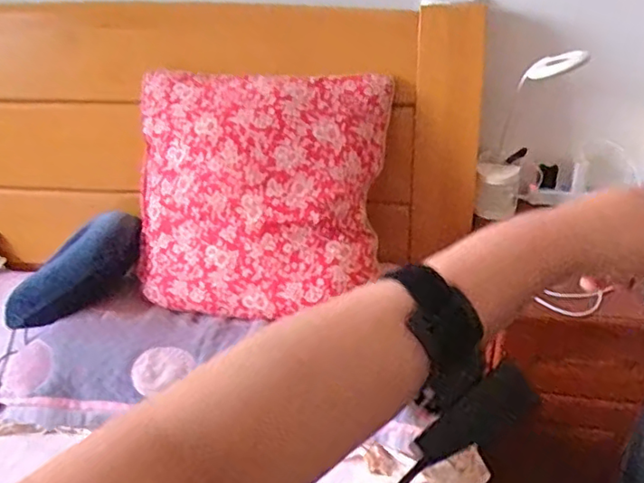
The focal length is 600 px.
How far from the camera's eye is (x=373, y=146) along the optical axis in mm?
1037

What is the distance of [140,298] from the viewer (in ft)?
3.668

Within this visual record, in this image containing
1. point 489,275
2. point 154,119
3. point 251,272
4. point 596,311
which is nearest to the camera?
point 489,275

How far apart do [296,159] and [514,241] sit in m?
0.701

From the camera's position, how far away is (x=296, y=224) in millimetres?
992

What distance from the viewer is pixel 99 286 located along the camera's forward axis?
1.163m

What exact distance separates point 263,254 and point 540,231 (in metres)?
0.701

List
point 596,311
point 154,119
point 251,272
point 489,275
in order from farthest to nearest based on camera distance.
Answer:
point 154,119
point 251,272
point 596,311
point 489,275

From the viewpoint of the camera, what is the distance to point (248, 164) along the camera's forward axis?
1002mm

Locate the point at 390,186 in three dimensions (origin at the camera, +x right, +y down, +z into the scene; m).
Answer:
(0.129, -0.103, 1.136)

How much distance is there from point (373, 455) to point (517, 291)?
1.985 ft

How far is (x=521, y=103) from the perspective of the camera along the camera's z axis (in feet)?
3.749

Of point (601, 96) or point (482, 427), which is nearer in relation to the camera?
point (482, 427)

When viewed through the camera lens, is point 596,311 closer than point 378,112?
Yes

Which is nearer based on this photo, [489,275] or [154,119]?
[489,275]

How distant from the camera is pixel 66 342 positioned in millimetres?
1034

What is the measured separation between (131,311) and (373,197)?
492 millimetres

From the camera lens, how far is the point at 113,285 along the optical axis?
3.828ft

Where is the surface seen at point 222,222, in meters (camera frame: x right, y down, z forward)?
(-0.168, -0.032, 1.023)

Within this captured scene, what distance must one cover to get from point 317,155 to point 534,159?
1.539 ft

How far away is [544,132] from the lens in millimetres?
1179

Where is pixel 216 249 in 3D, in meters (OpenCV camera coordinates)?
(-0.180, 0.013, 1.028)

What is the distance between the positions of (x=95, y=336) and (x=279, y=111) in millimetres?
495
